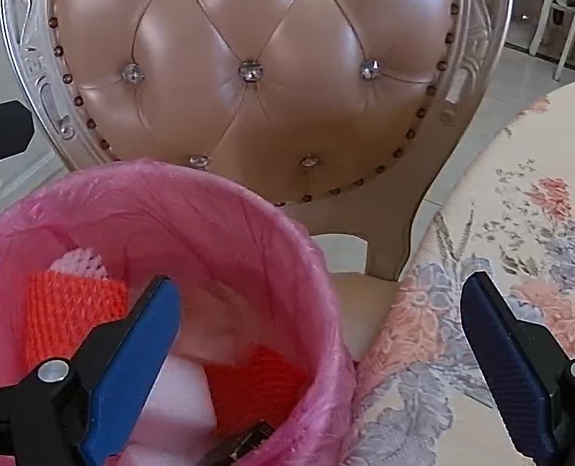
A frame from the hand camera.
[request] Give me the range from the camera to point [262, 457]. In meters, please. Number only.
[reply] 0.162
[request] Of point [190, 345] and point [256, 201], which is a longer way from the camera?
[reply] point [190, 345]
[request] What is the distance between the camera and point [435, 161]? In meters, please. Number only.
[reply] 0.496
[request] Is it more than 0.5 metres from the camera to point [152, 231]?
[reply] No
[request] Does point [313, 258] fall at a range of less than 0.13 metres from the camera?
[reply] No
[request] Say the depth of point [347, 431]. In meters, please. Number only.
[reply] 0.194
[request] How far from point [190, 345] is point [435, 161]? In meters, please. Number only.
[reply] 0.344
